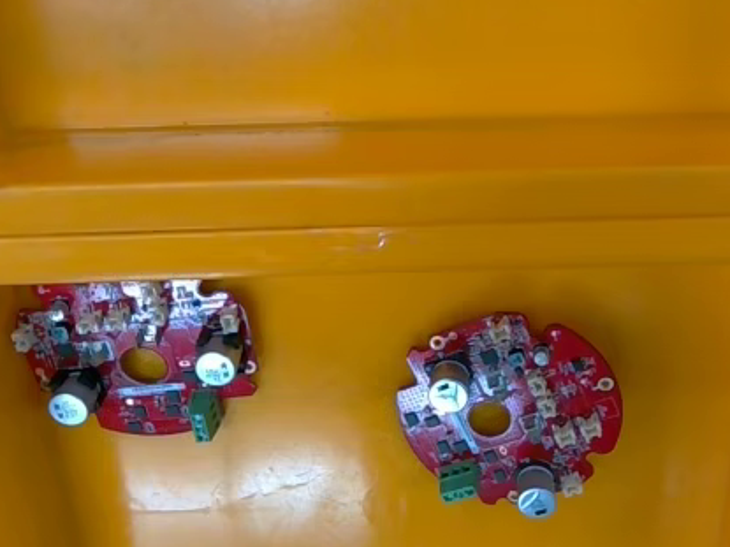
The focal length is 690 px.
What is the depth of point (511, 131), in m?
0.246
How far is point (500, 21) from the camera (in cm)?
24.4
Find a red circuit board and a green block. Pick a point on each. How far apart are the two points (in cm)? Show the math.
Red circuit board: pixel (572, 403), depth ≈ 28.1 cm
Green block: pixel (451, 481), depth ≈ 29.5 cm
Gap in the image plane ≈ 6.0 cm
Depth gap = 29.5 − 28.1 = 1.4 cm
Distance = √(gap in the image plane² + depth gap²) = √(6.0² + 1.4²) = 6.2 cm
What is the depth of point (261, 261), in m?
0.205
